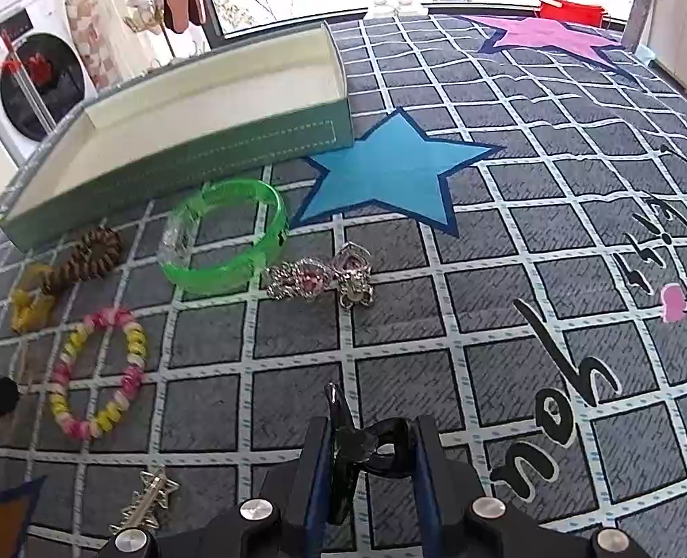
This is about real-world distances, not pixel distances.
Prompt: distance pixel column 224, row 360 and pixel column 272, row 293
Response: Best guess: 3.8 cm.

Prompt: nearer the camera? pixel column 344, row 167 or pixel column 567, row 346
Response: The nearer one is pixel column 567, row 346.

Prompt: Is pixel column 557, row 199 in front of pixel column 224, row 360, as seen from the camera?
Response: no

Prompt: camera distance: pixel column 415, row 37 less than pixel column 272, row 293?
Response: no

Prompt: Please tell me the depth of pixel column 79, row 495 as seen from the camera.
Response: Estimated at 14.1 cm.

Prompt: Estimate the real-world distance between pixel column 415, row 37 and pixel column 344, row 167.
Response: Roughly 25.1 cm.

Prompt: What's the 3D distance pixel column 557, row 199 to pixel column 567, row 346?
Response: Roughly 9.3 cm.

